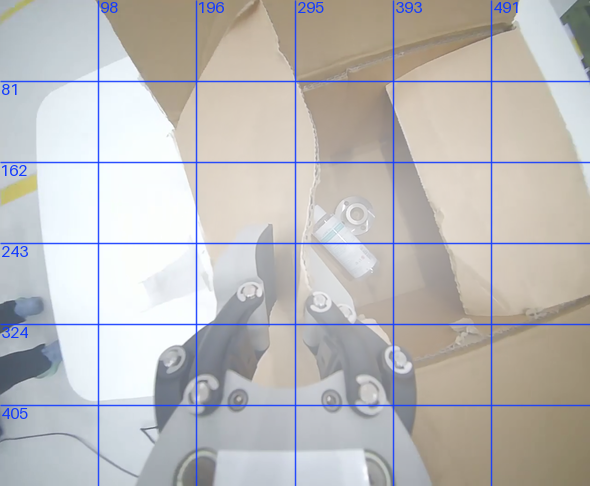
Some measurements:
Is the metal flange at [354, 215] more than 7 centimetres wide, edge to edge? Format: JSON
{"answer": false}
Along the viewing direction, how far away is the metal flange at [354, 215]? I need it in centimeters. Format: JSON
{"answer_cm": 29.8}
